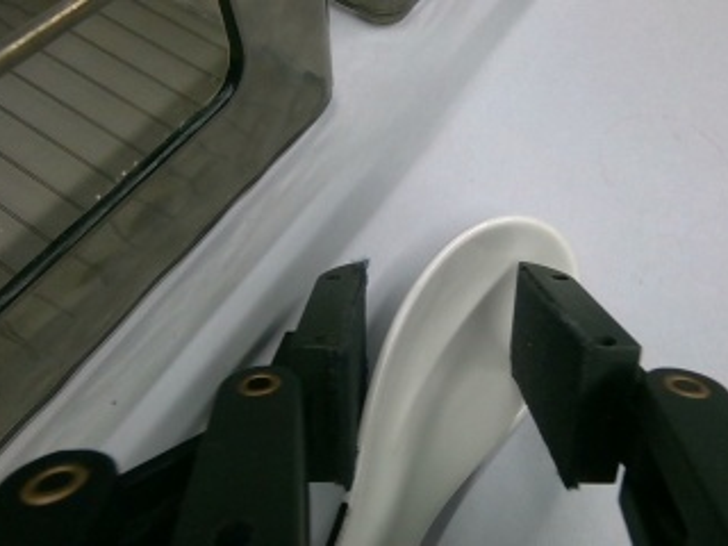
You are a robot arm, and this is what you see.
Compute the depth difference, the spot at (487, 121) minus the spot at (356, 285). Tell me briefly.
My estimate is 52 mm.
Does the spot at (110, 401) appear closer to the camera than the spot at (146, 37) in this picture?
Yep.
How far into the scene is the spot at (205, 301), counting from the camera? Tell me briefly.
Somewhere near 121 mm.
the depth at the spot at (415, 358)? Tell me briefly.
94 mm, roughly.
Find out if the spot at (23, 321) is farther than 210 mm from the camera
Nope.
